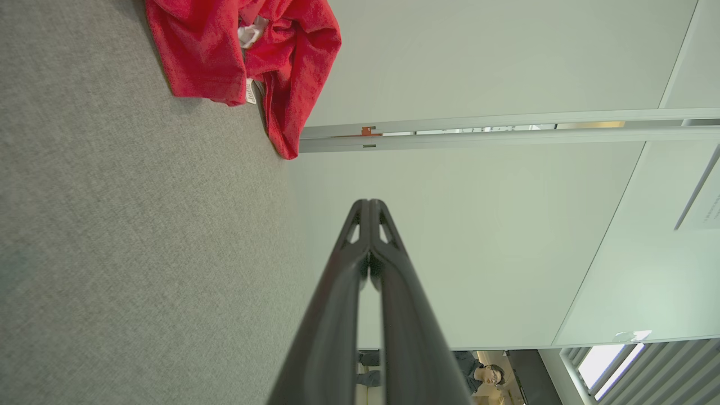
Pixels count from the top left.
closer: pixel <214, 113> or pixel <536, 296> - Pixel <214, 113>.
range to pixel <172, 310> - 18.7 cm.
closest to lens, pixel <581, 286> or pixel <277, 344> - Pixel <277, 344>.
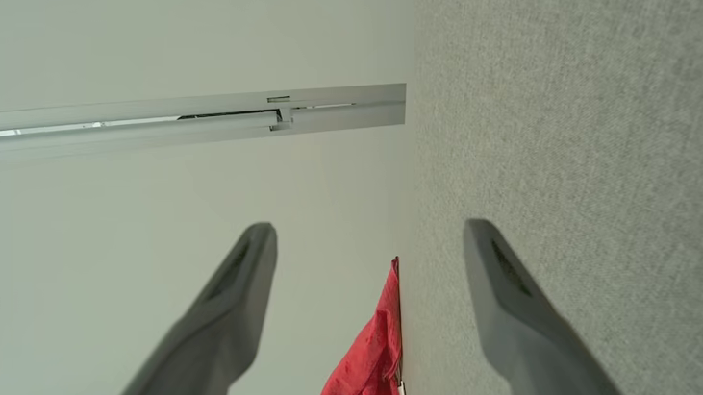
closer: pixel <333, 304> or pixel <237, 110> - Pixel <237, 110>.
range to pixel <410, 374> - 51.2 cm.
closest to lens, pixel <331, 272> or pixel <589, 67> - Pixel <589, 67>.
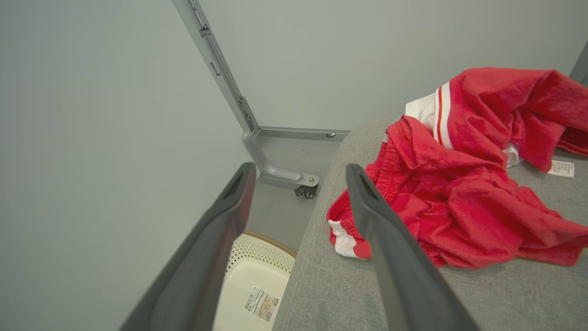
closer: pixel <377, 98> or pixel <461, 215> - Pixel <461, 215>.
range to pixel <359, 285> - 22.2 cm.
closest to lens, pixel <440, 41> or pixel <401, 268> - Pixel <401, 268>.
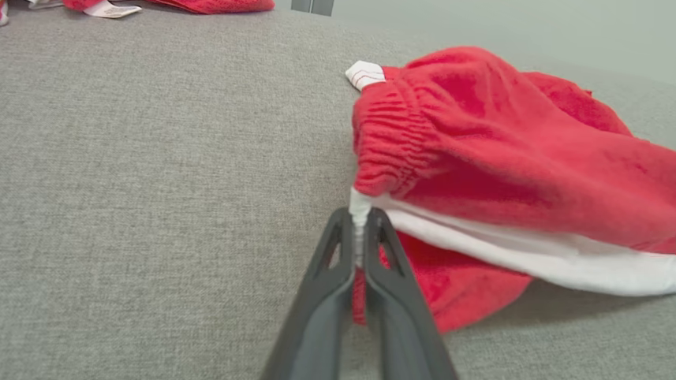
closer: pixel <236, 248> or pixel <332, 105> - Pixel <236, 248>.
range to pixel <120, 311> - 13.8 cm.
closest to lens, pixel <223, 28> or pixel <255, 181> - Pixel <255, 181>.
